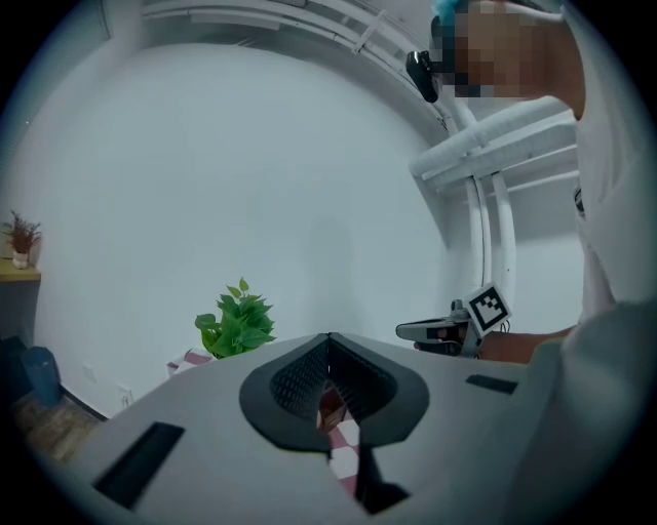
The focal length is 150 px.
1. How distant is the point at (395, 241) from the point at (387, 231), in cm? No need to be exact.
8
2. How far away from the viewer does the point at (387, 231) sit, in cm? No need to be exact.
80
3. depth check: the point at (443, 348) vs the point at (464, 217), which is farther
point at (464, 217)
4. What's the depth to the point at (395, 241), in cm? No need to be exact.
83
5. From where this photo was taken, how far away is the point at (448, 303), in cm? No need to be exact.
102
